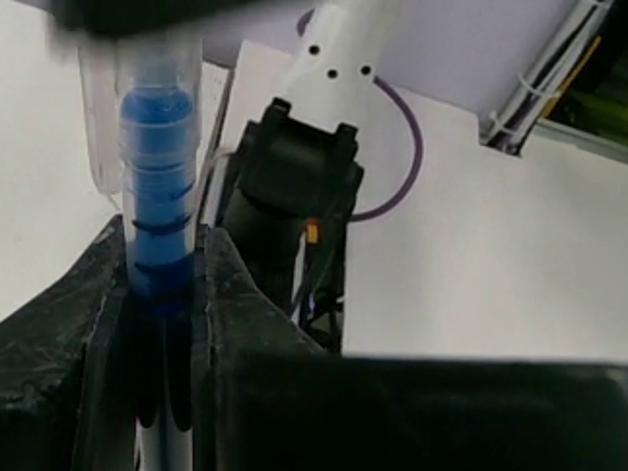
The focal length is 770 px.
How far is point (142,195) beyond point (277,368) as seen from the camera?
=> 6.1 centimeters
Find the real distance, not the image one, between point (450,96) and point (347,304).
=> 33.4 centimeters
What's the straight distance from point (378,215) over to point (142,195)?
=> 61.9 centimeters
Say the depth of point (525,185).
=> 82.2 centimeters
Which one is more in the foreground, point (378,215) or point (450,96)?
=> Point (378,215)
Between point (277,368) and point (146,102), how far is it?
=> 6.0 centimeters
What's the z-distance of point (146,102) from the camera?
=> 8.8 centimeters
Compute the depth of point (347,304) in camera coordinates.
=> 62.7 centimeters
